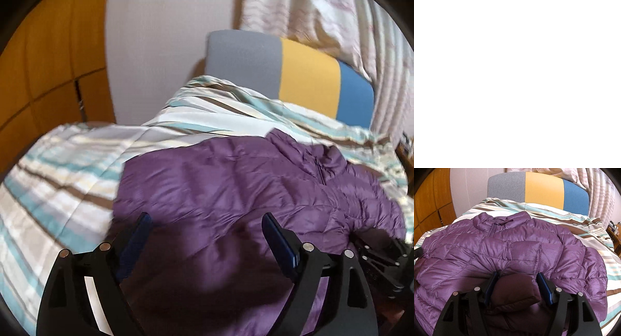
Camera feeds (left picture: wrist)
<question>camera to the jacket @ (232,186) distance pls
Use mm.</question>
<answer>181 mm, roughly.</answer>
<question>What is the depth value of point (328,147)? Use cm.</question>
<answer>Looks like 27.0 cm.</answer>
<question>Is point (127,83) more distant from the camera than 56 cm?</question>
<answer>yes</answer>
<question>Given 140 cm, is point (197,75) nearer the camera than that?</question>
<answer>yes</answer>
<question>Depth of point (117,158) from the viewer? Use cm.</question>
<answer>24.4 cm or so.</answer>
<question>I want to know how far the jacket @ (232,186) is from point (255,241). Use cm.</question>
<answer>I'd say 6.8 cm.</answer>
